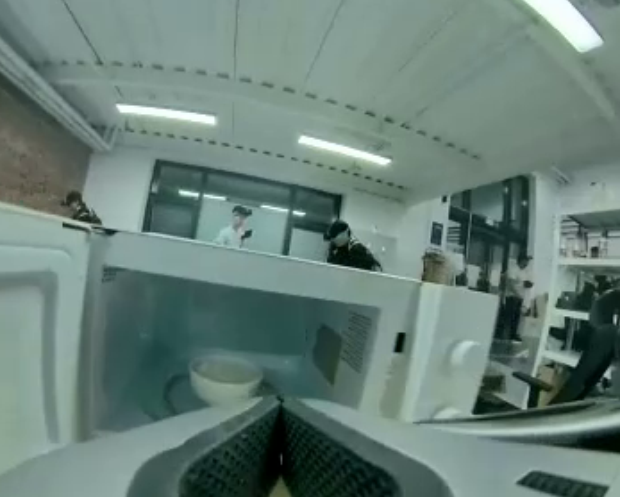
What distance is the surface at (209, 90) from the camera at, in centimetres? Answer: 252.7
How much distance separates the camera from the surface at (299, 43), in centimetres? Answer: 204.8
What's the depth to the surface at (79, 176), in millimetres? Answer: 3457
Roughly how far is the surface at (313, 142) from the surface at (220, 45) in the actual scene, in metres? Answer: 1.480
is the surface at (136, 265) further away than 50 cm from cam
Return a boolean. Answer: False
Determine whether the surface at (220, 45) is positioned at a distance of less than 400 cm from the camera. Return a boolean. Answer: True
